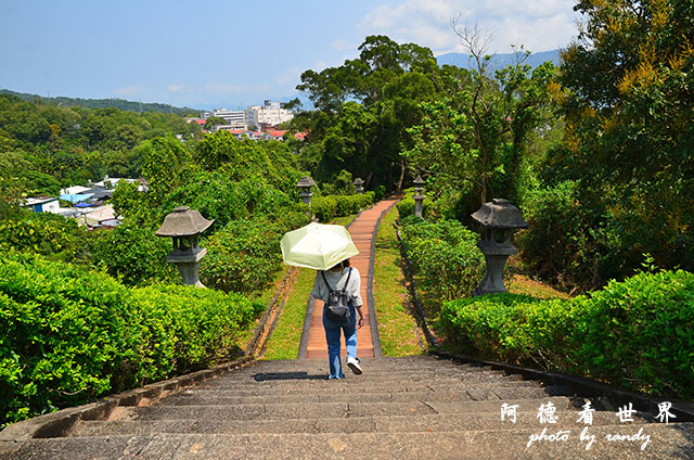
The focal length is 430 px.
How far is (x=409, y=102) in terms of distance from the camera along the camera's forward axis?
1136 inches

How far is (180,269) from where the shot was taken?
315 inches

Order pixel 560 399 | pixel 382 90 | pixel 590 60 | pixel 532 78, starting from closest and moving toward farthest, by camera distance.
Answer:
pixel 560 399
pixel 590 60
pixel 532 78
pixel 382 90

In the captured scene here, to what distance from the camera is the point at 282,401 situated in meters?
3.66

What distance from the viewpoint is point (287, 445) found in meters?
2.21

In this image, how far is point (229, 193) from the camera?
45.2 feet

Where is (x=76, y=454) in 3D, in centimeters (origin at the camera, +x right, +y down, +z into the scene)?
(-137, 113, 216)

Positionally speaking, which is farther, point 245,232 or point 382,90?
point 382,90

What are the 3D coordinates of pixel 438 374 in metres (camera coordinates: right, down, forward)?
(1.11, 1.76, 5.20)

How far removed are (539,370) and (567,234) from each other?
892 centimetres

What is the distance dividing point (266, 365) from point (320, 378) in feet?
6.17

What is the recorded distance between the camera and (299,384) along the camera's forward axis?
4789mm

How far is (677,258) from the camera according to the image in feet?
30.3

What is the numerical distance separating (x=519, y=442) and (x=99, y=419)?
280 cm

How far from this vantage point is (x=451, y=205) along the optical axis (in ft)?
54.7

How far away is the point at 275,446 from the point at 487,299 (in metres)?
5.11

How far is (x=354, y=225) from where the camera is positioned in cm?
2020

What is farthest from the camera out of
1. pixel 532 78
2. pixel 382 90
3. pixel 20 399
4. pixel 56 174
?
pixel 56 174

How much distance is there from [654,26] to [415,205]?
13.2m

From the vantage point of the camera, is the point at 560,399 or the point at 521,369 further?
the point at 521,369

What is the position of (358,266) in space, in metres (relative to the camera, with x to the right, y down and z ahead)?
(0.34, 1.10, 12.90)

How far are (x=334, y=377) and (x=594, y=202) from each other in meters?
6.63
